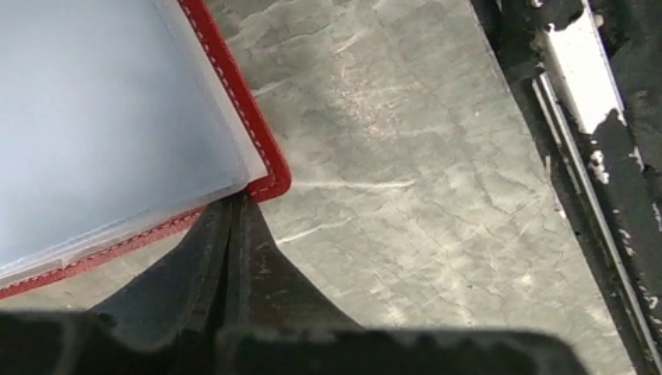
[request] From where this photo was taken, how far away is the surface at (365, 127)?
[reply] about 143 millimetres
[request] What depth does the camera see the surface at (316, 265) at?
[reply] about 167 millimetres
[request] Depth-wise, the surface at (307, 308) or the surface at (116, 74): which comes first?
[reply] the surface at (307, 308)
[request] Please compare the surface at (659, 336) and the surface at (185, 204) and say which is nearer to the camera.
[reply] the surface at (185, 204)
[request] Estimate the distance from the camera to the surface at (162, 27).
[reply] about 119 millimetres
